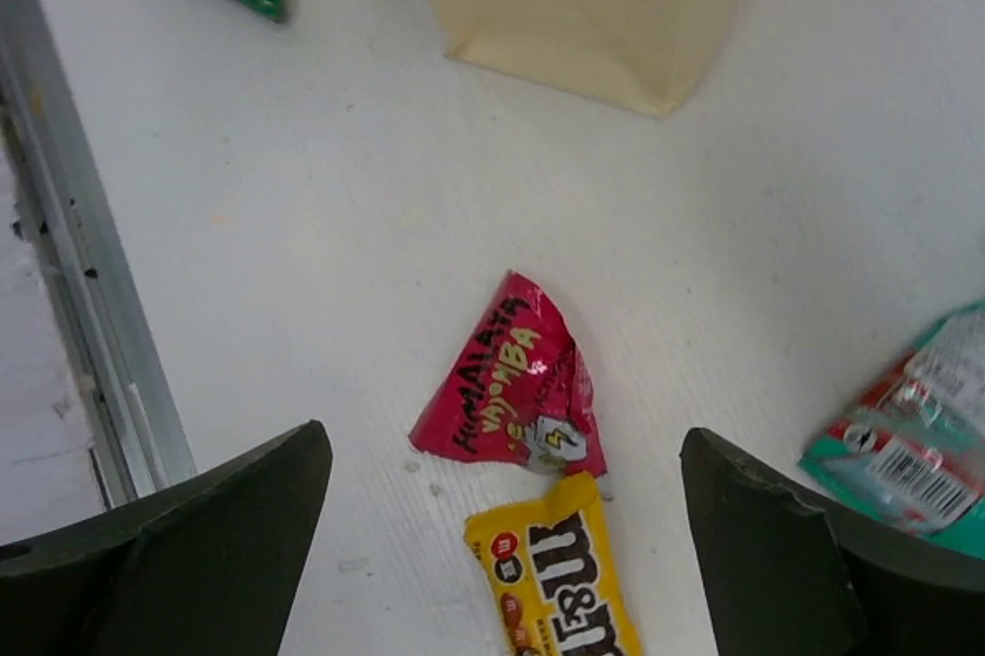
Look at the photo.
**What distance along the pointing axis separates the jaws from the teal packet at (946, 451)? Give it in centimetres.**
5.5

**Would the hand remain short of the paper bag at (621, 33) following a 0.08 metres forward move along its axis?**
yep

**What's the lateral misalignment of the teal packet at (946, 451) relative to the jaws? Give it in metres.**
right by 0.170

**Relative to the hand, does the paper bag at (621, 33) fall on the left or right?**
right

